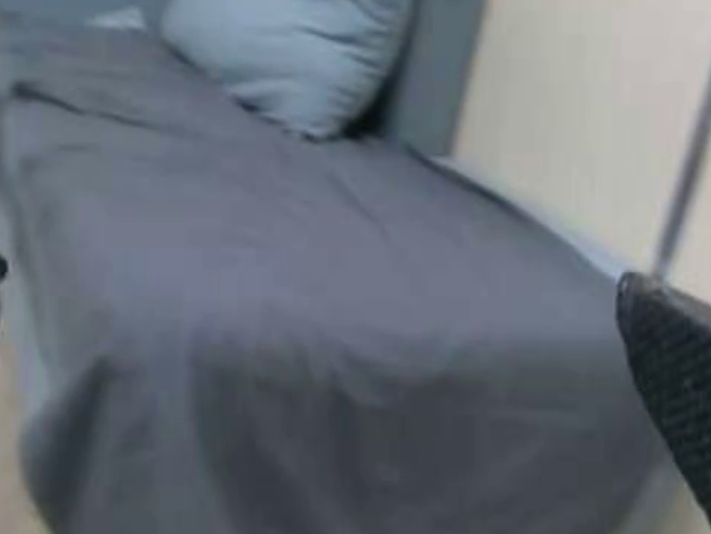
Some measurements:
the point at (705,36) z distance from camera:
99.4 centimetres
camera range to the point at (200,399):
52.2 centimetres
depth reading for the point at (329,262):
70.9 centimetres
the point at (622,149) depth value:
108.3 centimetres
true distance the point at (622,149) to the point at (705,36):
14.8 centimetres
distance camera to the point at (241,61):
123.6 centimetres
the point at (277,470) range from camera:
57.8 centimetres
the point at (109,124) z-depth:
89.4 centimetres
